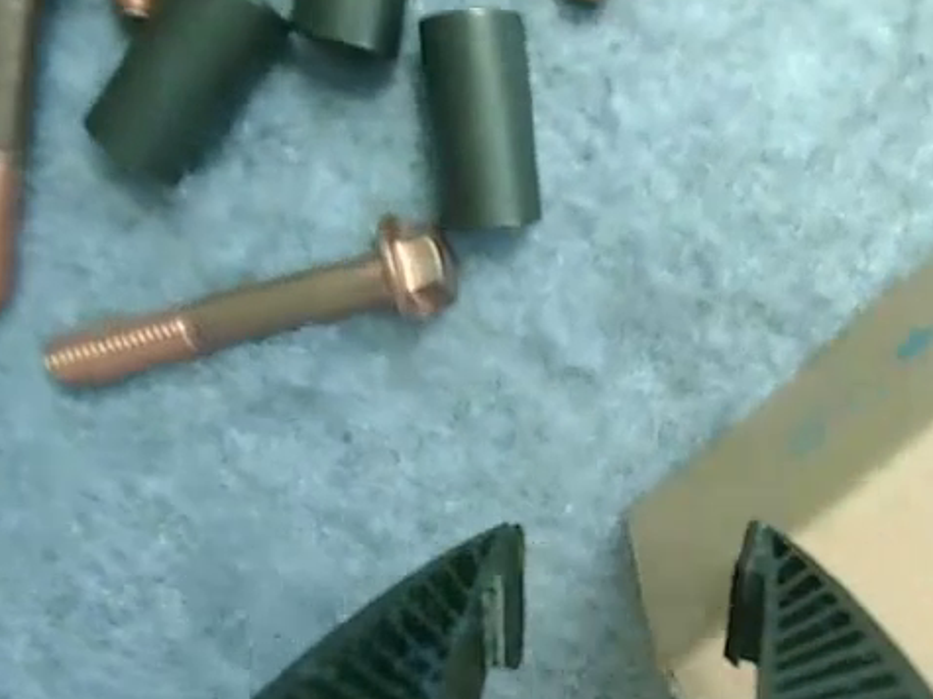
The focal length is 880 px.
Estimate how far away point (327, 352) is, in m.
0.17
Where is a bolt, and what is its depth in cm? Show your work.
Position in the image: (403, 277)
Edges: (54, 340), (450, 257)
Size in pixels = sqrt((450 - 54)**2 + (340 - 257)**2) = 405 px
Actual size ~ 7.2 cm
Distance from the camera = focal length * actual size / size in pixels = 880 * 7.2 / 405 = 15.6 cm
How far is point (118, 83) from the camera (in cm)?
14.0
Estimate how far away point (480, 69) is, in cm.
14.3
